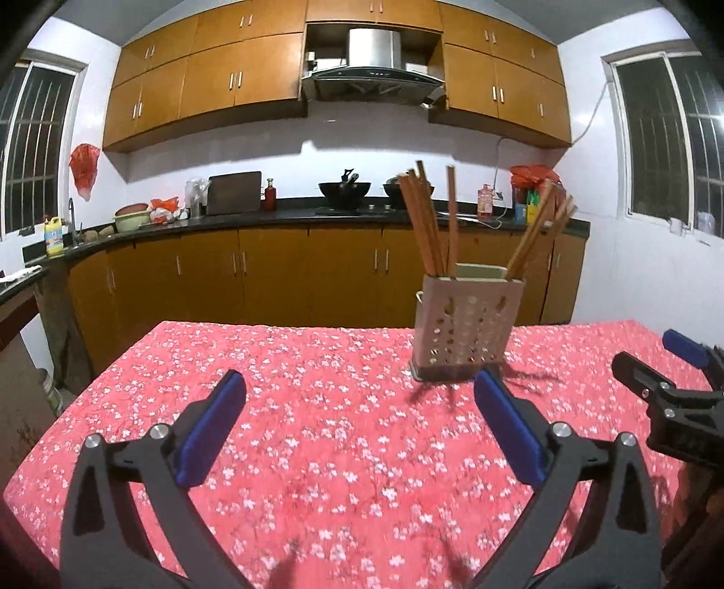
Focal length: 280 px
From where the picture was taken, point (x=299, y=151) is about 173 centimetres away.
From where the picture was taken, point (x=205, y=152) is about 164 centimetres away.
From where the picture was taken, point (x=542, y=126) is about 141 centimetres away.
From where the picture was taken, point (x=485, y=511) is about 16 centimetres away.
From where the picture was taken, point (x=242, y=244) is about 135 centimetres away.
